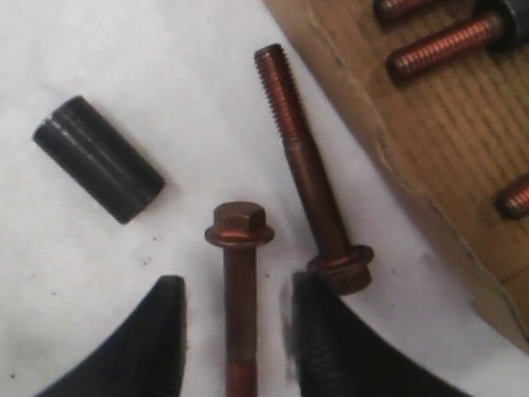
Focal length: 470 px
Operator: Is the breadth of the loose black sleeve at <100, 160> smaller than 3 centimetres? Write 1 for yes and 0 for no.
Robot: 1
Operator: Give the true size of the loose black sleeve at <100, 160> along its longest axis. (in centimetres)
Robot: 3.4 centimetres
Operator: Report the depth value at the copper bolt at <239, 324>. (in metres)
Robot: 0.138 metres
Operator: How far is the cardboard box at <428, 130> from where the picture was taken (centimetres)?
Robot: 14.5 centimetres
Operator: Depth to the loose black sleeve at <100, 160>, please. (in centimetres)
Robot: 12.5 centimetres
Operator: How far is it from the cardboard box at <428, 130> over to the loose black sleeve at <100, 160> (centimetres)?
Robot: 9.7 centimetres
